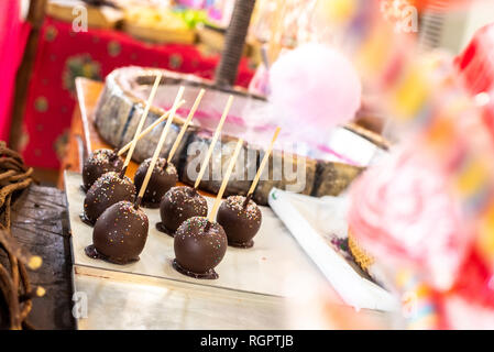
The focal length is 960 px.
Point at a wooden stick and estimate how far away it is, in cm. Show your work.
Pixel: (160, 146)
Edges: (136, 207), (183, 87)
Size in the image = √((183 - 136)² + (207 - 87)²) = 129 px
Actual size ≈ 16.6 cm
Depth = focal length · actual size / size in the image = 960 · 16.6 / 129 = 123.5 cm
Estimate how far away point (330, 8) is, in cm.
74.9
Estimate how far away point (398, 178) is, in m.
0.812
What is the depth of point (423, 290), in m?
0.844
